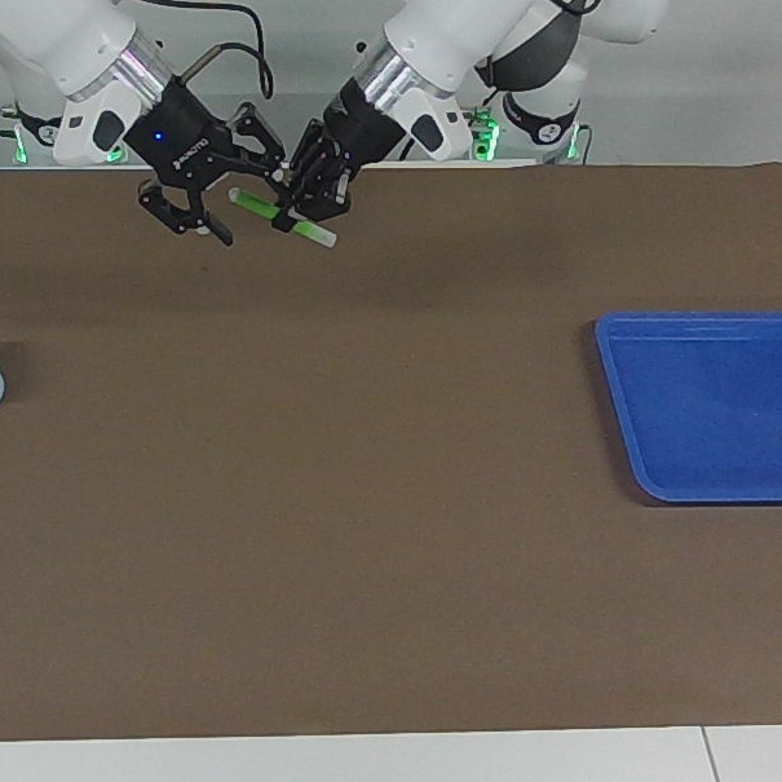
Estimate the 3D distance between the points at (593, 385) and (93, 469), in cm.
63.4
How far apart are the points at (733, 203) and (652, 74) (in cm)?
82.6
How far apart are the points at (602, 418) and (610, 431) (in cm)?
1.9
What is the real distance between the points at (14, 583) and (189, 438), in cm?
24.9
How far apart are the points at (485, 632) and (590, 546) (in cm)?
16.2
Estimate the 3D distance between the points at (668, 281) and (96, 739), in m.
0.923
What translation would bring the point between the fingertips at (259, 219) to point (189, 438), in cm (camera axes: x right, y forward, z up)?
-9.5, 16.5, -24.8
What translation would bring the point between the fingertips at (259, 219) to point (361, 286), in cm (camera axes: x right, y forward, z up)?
12.5, 30.6, -5.5
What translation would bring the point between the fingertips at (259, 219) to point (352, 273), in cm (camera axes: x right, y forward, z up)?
11.3, 32.1, -3.6
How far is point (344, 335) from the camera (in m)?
1.067
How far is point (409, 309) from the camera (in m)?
1.092
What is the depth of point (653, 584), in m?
0.874
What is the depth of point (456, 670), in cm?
82.2
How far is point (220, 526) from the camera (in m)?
0.909
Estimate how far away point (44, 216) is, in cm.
117.6
